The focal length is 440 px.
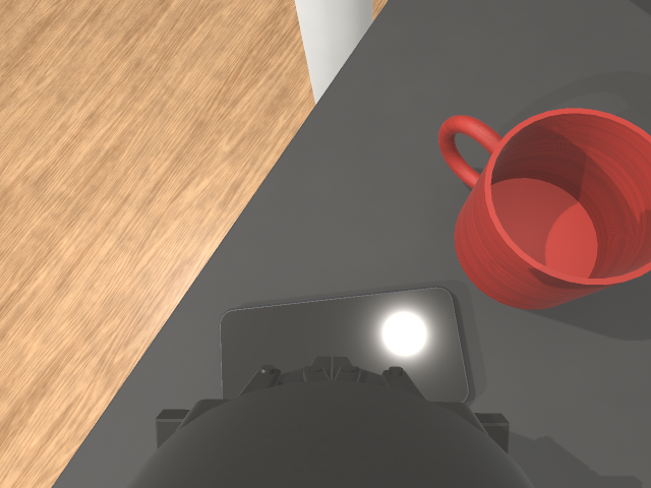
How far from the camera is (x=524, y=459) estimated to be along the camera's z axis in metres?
0.256

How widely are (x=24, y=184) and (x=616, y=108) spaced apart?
4.646 ft

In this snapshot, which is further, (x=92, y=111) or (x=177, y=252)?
(x=92, y=111)

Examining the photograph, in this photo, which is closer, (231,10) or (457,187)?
(457,187)

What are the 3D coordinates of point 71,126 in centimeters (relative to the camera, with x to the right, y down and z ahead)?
(-74.0, -34.3, 129.4)

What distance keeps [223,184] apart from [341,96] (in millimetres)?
908

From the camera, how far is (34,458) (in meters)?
1.043

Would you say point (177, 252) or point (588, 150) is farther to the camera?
point (177, 252)

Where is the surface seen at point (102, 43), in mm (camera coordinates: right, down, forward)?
(-689, -620, 1370)

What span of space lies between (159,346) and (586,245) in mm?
285

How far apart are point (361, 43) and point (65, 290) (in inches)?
43.53

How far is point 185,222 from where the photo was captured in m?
1.174

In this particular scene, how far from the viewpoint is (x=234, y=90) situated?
4.182ft

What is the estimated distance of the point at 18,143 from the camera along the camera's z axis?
1.295 metres

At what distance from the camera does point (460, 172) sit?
11.17 inches

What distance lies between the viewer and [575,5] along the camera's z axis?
1.107ft

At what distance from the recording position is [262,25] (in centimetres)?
132.9

